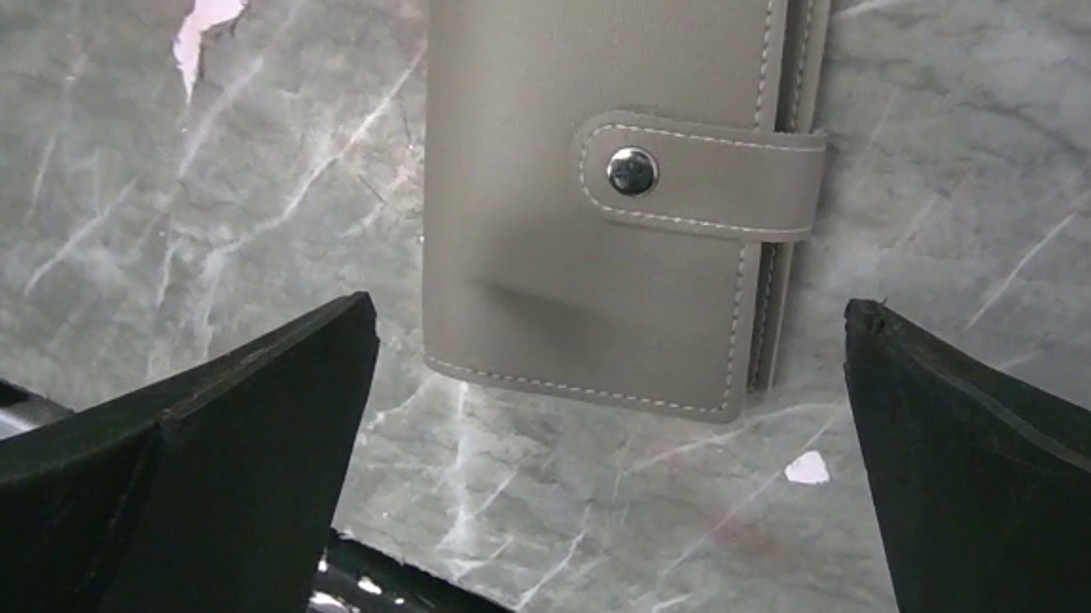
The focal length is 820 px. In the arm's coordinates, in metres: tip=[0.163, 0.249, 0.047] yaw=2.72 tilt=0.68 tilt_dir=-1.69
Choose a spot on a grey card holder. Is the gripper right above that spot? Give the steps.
Grey card holder: pixel (633, 0)
Spot straight below the gripper: (627, 283)
Error right in the picture ~ 0.002 m
Error up in the picture ~ 0.055 m
Picture right, in the arm's axes = (cos(yaw), sin(yaw)) = (cos(2.72), sin(2.72)) = (-0.912, 0.409)
Picture up, in the arm's axes = (-sin(yaw), cos(yaw)) = (-0.409, -0.912)
Move = error right * picture right + error up * picture up = 0.002 * (-0.912, 0.409) + 0.055 * (-0.409, -0.912) = (-0.024, -0.049) m
New position = tip + move = (0.163, 0.249) + (-0.024, -0.049) = (0.139, 0.200) m
Length of the move = sqrt((-0.024)**2 + (-0.049)**2) = 0.055 m
Lined up (within 0.02 m)? 0.055 >= 0.02, so no
